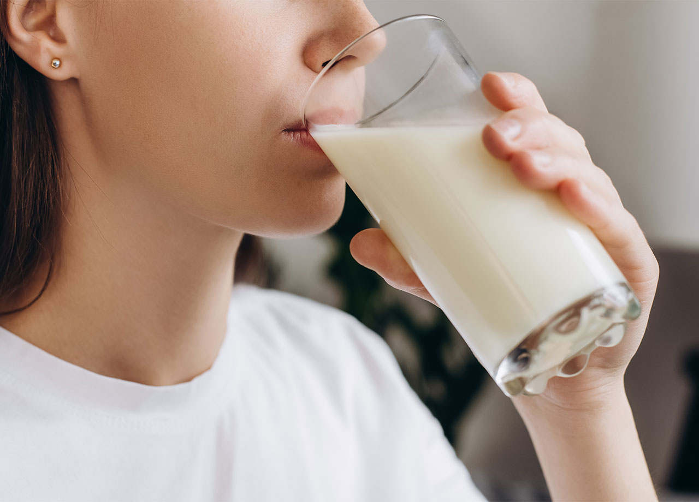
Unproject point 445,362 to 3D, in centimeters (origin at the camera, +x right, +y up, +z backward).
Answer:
(35, -41, -221)

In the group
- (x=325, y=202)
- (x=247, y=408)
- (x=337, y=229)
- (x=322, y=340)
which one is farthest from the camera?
(x=337, y=229)

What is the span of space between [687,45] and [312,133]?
2374mm

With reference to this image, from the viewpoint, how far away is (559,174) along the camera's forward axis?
0.57 metres

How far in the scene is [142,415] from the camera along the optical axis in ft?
2.85

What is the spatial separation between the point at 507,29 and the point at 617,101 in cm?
57

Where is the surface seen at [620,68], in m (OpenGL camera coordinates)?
(1.16, 0.78, -2.56)

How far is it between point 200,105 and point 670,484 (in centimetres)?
226

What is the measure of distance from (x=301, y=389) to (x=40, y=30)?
0.71m

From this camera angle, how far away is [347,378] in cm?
118

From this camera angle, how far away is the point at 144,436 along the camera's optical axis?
0.86m

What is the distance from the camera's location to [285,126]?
696 mm

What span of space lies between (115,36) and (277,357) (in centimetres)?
65

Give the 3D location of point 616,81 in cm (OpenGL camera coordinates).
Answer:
(115, 73, -257)

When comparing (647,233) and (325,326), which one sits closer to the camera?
(325,326)

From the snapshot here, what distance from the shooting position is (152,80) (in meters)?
0.70

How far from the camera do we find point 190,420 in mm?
918

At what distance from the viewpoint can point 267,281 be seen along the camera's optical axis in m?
2.19

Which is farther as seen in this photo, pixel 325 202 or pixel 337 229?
pixel 337 229

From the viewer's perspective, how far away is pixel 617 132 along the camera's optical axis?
262 centimetres

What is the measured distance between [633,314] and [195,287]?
617 millimetres

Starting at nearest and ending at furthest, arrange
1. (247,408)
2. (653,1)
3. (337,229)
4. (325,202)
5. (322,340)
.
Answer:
1. (325,202)
2. (247,408)
3. (322,340)
4. (337,229)
5. (653,1)

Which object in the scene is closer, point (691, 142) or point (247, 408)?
point (247, 408)
